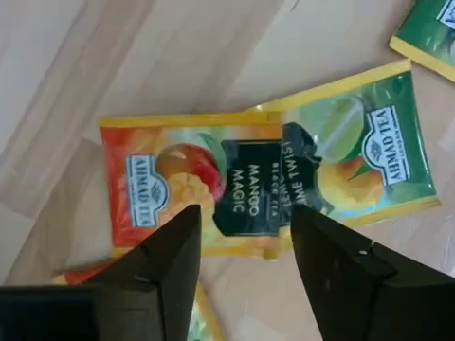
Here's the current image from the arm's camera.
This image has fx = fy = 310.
Would a robot be mistaken if it reported that the yellow-green packet near x=362, y=152 appears right of the orange mango packet near x=191, y=179 in the camera image? No.
For the shortest reach from an image edge to the yellow-green packet near x=362, y=152, should the arm enter from the left or right edge? Right.
